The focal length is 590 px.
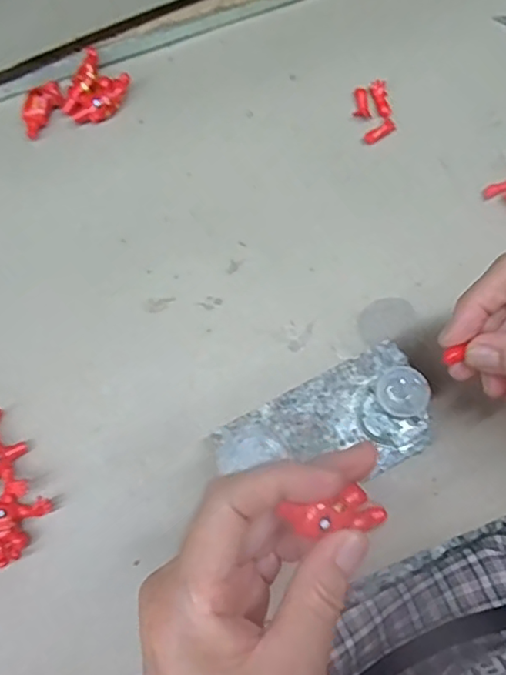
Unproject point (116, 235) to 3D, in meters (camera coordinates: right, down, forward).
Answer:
(-0.083, -0.062, 0.361)

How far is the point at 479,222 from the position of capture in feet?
1.186

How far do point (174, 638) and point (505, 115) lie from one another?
13.87 inches

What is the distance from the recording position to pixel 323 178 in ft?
1.216

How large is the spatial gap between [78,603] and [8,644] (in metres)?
0.041

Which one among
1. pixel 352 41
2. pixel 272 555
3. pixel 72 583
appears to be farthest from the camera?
pixel 352 41

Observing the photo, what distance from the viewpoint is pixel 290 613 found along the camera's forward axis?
0.647ft

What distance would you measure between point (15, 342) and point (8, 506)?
9.3 cm

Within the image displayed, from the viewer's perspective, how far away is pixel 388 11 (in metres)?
0.401

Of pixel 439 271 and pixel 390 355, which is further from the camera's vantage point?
pixel 439 271

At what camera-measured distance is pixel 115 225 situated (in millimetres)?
364

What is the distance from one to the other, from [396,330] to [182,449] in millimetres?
139

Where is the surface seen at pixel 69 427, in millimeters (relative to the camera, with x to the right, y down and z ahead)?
(-102, 50, 327)

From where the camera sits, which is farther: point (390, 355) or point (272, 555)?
point (390, 355)

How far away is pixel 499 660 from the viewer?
0.251 metres

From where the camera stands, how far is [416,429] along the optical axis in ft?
1.021

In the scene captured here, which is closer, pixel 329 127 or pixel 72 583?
pixel 72 583

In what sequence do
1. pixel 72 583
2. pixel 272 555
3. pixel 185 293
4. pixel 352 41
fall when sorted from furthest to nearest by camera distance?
1. pixel 352 41
2. pixel 185 293
3. pixel 72 583
4. pixel 272 555

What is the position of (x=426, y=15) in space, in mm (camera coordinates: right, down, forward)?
(115, -214, 400)

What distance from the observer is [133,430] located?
0.327m

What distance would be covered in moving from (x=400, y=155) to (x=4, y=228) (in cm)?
25.0

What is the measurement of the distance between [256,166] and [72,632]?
288 mm

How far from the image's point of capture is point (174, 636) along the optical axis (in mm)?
180
